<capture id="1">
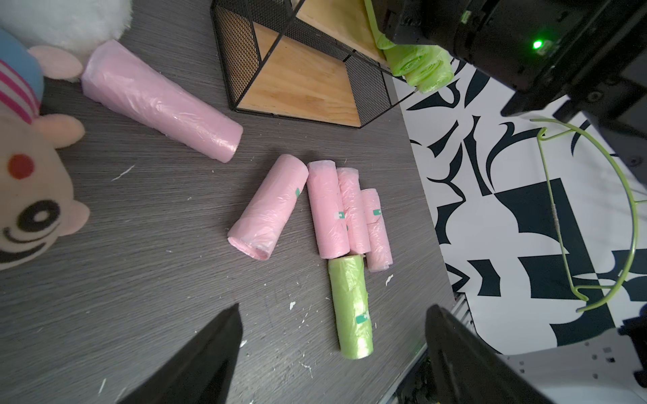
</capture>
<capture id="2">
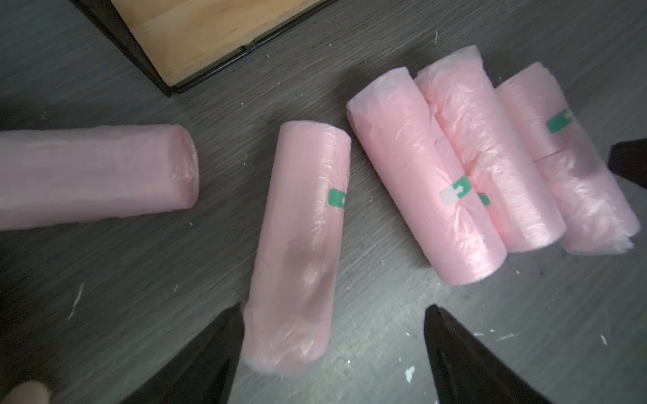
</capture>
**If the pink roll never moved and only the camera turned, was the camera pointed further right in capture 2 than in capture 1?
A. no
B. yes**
A.

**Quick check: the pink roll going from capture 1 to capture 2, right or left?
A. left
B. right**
B.

